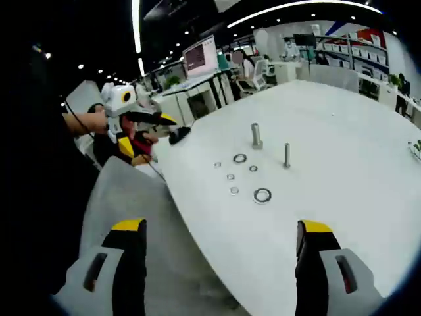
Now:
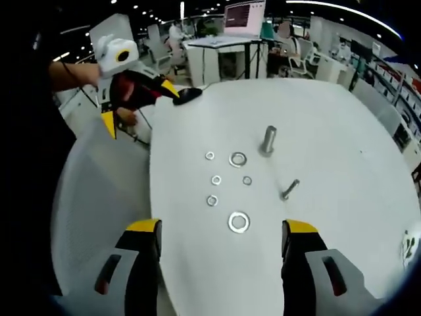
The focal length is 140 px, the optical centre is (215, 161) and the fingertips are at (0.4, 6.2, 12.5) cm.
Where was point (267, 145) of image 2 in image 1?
[257, 140]
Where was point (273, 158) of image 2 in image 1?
[265, 147]
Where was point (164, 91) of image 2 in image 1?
[165, 121]
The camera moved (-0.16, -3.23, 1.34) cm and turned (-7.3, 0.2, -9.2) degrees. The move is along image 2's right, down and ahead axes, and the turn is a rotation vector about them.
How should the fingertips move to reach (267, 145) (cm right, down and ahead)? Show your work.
Same point in image 1: (257, 140)
Lens distortion: small
Without the rotation = (257, 140) rotated by (7.3, -0.2, 9.2) degrees = (262, 129)
Shift in y = 129 - 145 = -16 px
Pixels from centre = 129 - 161 = -32 px
Depth = (focal length * move down - pixels from centre * move ahead) / shift = (140 * (-3.23) - (-32) * 1.34) / (-16) = (-452.2 - (-42.88)) / (-16) = -409.32 / (-16) = 25.6 cm
Right of the camera ≈ 10.1 cm
Down from the camera ≈ -3.0 cm
Offset = (right, down, depth) - fingertips = (10.1, -3.0, 25.6) - (0.4, 6.2, 12.5) = (9.7, -9.2, 13.1) cm
Would the fingertips close on that exact spot? no
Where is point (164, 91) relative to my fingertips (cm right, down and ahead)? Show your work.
Same point in image 1: (165, 121)
Lens distortion: too large to triangulate
Depth ≈ 23.9 cm
Right of the camera ≈ -10.0 cm
Down from the camera ≈ -13.9 cm
Offset = (right, down, depth) - fingertips = (-10.0, -13.9, 23.9) - (0.4, 6.2, 12.5) = (-10.4, -20.1, 11.4) cm
Would the fingertips close on that exact spot? no
